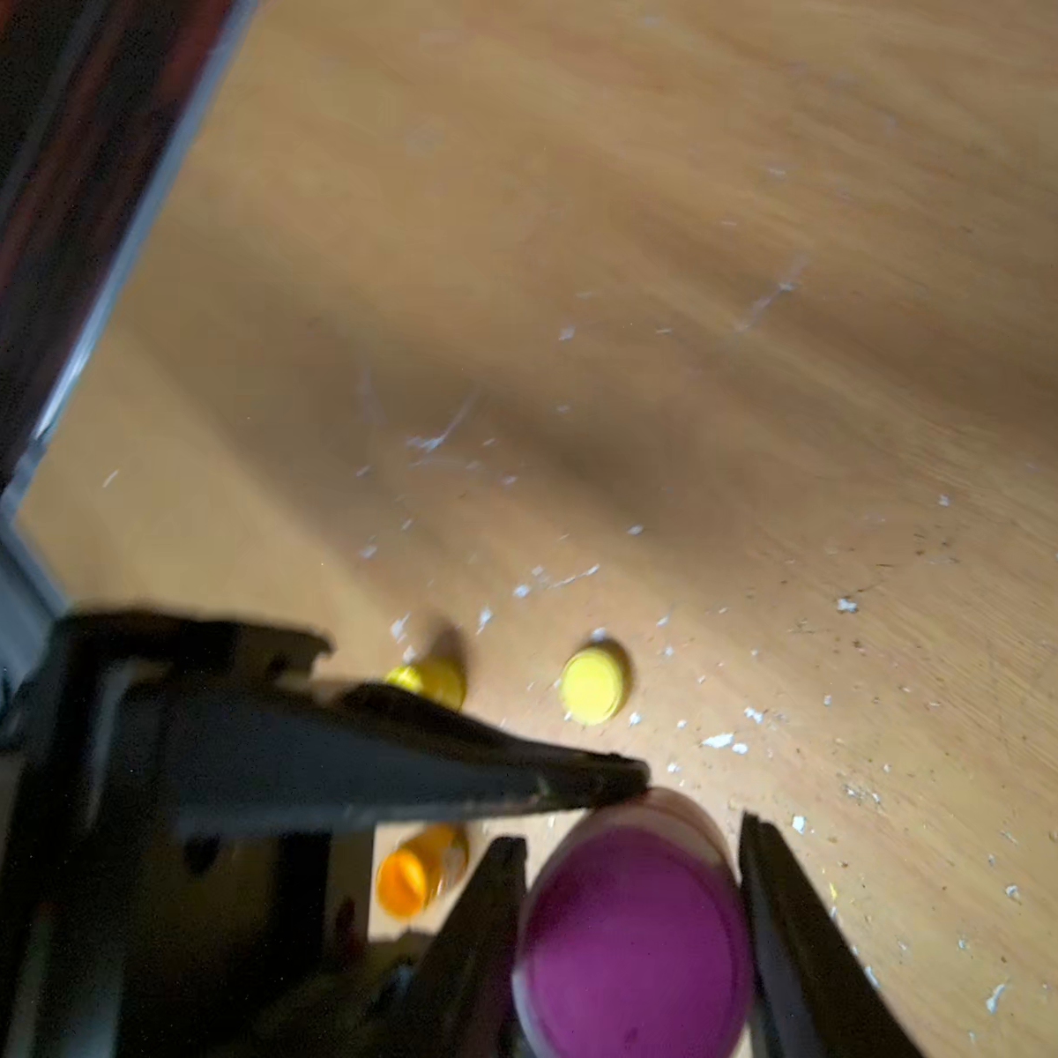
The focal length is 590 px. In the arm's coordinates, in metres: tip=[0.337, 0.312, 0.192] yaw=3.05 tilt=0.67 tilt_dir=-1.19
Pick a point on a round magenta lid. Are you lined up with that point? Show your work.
Round magenta lid: at (635, 934)
Going straight down, the gripper lands at: (616, 861)
Error right in the image ≈ 0.008 m
Error up in the image ≈ -0.002 m
Image right, in the arm's axes = (cos(yaw), sin(yaw)) = (cos(3.05), sin(3.05)) = (-0.996, 0.091)
Image up, in the arm's axes = (-sin(yaw), cos(yaw)) = (-0.091, -0.996)
Move = error right · image right + error up · image up = 0.008 · (-0.996, 0.091) + (-0.002) · (-0.091, -0.996) = (-0.008, 0.003) m
Goal = tip + move = (0.337, 0.312) + (-0.008, 0.003) = (0.329, 0.315) m
Distance to move = √((-0.008)² + 0.003²) = 0.009 m
Lined up (within 0.02 m)? 0.009 < 0.02, so yes
